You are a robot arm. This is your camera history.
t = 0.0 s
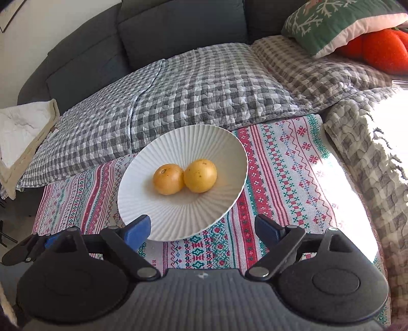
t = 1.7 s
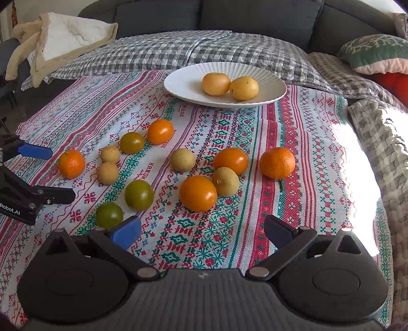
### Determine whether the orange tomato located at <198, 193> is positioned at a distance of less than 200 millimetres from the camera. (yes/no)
Yes.

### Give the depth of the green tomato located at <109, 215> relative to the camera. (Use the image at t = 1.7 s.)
Around 152 millimetres.

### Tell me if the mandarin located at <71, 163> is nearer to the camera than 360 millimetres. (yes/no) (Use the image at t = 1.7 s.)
Yes.

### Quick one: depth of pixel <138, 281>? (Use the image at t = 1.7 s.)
The depth is 53 millimetres.

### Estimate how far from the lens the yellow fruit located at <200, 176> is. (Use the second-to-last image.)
Approximately 255 millimetres.

